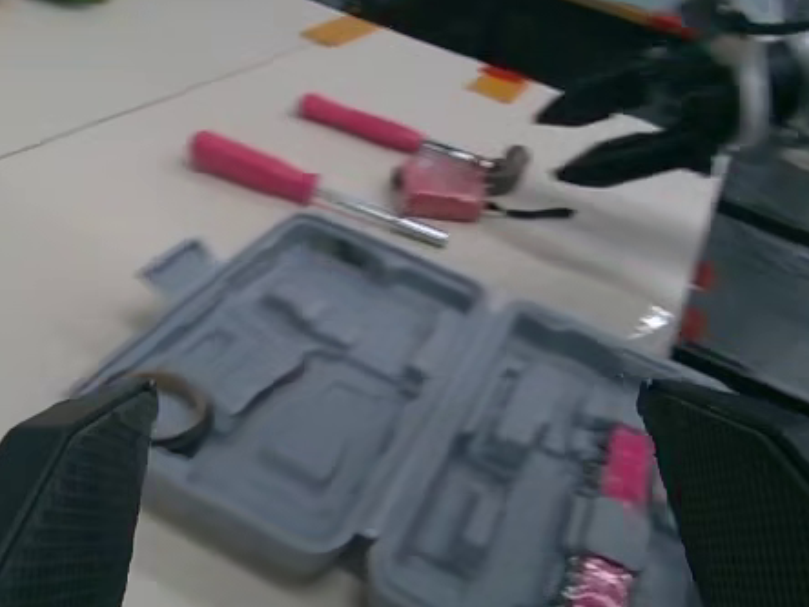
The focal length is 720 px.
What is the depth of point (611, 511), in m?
0.271
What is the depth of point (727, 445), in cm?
8.1
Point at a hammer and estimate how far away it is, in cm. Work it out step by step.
Position in the image: (503, 170)
Edge pixels: (308, 120), (521, 174)
Span in pixels = √((521 − 308)² + (174 − 120)²) = 220 px
Real span ≈ 16.4 cm
Distance from the camera = focal length × real span / span in pixels = 720 × 16.4 / 220 = 53.7 cm
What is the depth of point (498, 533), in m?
0.265
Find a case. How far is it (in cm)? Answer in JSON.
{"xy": [414, 420], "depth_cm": 29.3}
